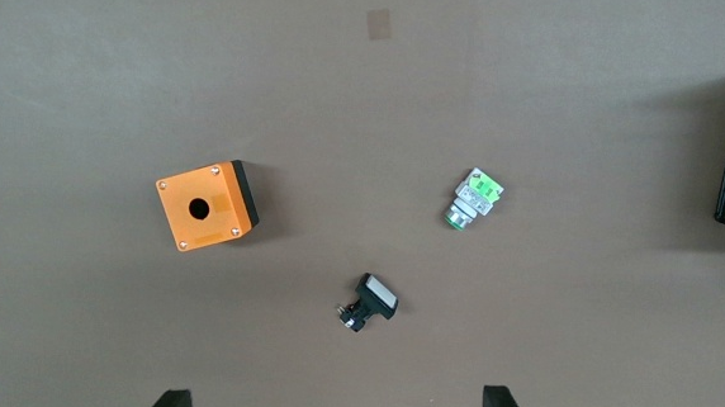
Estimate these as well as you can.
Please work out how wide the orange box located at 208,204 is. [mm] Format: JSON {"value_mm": 86}
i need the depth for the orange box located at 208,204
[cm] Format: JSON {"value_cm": 49.2}
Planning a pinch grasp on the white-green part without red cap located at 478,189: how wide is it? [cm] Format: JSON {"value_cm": 4.1}
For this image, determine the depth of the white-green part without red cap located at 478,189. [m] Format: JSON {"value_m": 0.510}
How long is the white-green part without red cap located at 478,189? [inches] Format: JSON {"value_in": 2.5}
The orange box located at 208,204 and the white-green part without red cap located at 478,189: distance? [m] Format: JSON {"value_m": 0.275}
